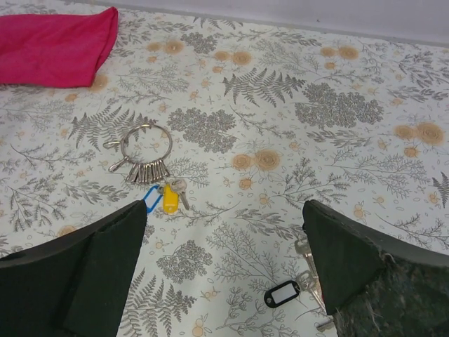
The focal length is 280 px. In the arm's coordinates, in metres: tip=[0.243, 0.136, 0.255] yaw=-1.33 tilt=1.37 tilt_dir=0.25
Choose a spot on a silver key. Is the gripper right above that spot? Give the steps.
Silver key: at (178, 185)
Going straight down, the gripper lands at: (237, 272)
Gap right in the picture: about -0.089 m
Gap up in the picture: about 0.128 m
Picture right, in the arm's axes = (cos(yaw), sin(yaw)) = (cos(-1.33), sin(-1.33)) = (0.238, -0.971)
Picture up, in the arm's axes = (-sin(yaw), cos(yaw)) = (0.971, 0.238)
Move = gap right * picture right + gap up * picture up = -0.089 * (0.238, -0.971) + 0.128 * (0.971, 0.238) = (0.103, 0.117) m
New position = tip + move = (0.243, 0.136) + (0.103, 0.117) = (0.346, 0.253) m
Distance to move = sqrt(0.103^2 + 0.117^2) = 0.156 m
Lined up (within 0.02 m)? 0.156 >= 0.02, so no
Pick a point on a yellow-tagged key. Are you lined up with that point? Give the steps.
Yellow-tagged key: at (170, 199)
Going straight down, the gripper lands at: (237, 272)
Gap right in the picture: about -0.097 m
Gap up in the picture: about 0.103 m
Picture right, in the arm's axes = (cos(yaw), sin(yaw)) = (cos(-1.33), sin(-1.33)) = (0.238, -0.971)
Picture up, in the arm's axes = (-sin(yaw), cos(yaw)) = (0.971, 0.238)
Move = gap right * picture right + gap up * picture up = -0.097 * (0.238, -0.971) + 0.103 * (0.971, 0.238) = (0.077, 0.119) m
New position = tip + move = (0.243, 0.136) + (0.077, 0.119) = (0.320, 0.255) m
Distance to move = sqrt(0.077^2 + 0.119^2) = 0.142 m
Lined up (within 0.02 m)? 0.142 >= 0.02, so no
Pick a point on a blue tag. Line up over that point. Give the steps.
Blue tag: at (151, 199)
Going straight down, the gripper lands at: (237, 272)
Gap right in the picture: about -0.128 m
Gap up in the picture: about 0.104 m
Picture right, in the arm's axes = (cos(yaw), sin(yaw)) = (cos(-1.33), sin(-1.33)) = (0.238, -0.971)
Picture up, in the arm's axes = (-sin(yaw), cos(yaw)) = (0.971, 0.238)
Move = gap right * picture right + gap up * picture up = -0.128 * (0.238, -0.971) + 0.104 * (0.971, 0.238) = (0.071, 0.149) m
New position = tip + move = (0.243, 0.136) + (0.071, 0.149) = (0.314, 0.285) m
Distance to move = sqrt(0.071^2 + 0.149^2) = 0.165 m
Lined up already (within 0.02 m)? 0.165 >= 0.02, so no
